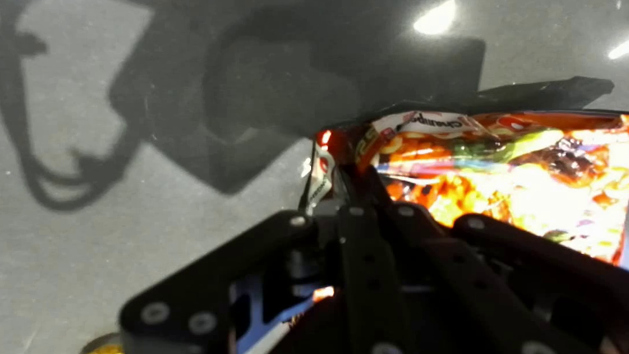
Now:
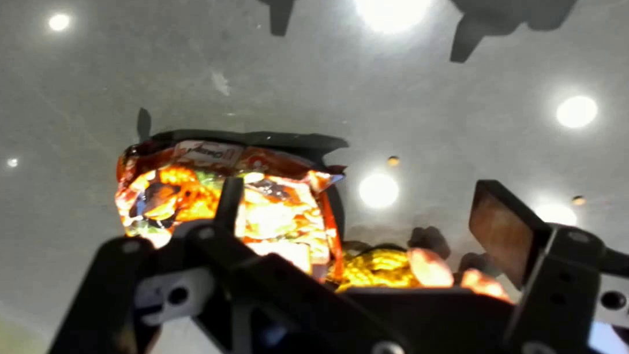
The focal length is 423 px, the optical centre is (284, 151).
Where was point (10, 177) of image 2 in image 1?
out of view
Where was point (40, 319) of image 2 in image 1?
out of view
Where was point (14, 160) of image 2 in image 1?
out of view
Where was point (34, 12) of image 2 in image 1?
out of view
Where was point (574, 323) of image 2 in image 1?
on the gripper
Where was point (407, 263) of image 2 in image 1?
out of view
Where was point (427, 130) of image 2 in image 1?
hidden
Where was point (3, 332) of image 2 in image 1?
out of view
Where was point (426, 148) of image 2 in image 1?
hidden
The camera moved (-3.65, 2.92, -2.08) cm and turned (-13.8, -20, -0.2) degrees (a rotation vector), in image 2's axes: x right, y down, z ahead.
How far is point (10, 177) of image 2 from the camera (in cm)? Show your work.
Match in image 1: out of view, so can't triangulate
Depth by eye ≈ 36.7 cm
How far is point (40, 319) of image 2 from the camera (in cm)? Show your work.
Match in image 1: out of view, so can't triangulate
Depth by eye ≈ 51.8 cm
